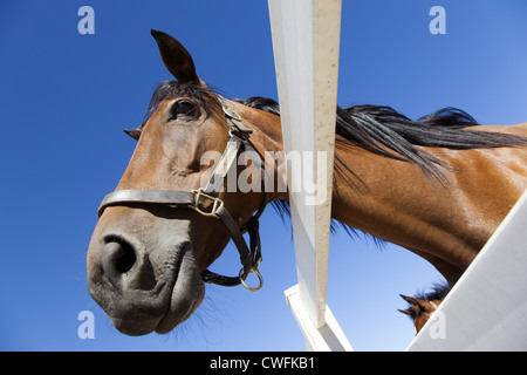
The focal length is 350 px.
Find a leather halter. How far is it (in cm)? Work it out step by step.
Position in the image: (217, 203)
Opposite edges: (219, 97), (257, 290)
Apparent size = √((257 - 219)² + (290 - 97)²) = 197 px
Actual size ≈ 34.9 cm
Distance from the camera = focal length · actual size / apparent size = 350 · 34.9 / 197 = 62.0 cm
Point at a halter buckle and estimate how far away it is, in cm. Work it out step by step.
Position in the image: (213, 199)
Opposite edges: (192, 191), (218, 216)
Apparent size = √((218 - 192)² + (216 - 191)²) = 36 px
Actual size ≈ 6.3 cm
Distance from the camera = focal length · actual size / apparent size = 350 · 6.3 / 36 = 61.2 cm
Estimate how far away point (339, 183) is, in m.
0.677
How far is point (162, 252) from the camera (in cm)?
56.2
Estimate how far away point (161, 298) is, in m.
0.542
